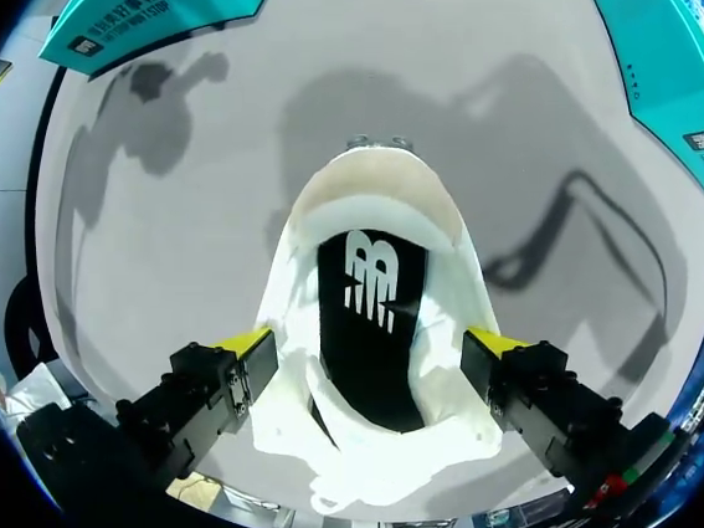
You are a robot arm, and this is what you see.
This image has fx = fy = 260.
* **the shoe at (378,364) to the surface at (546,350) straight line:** 0.102 m
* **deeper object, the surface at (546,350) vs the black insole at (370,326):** the black insole at (370,326)
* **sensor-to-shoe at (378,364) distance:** 0.152 m
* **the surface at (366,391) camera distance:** 0.153 m
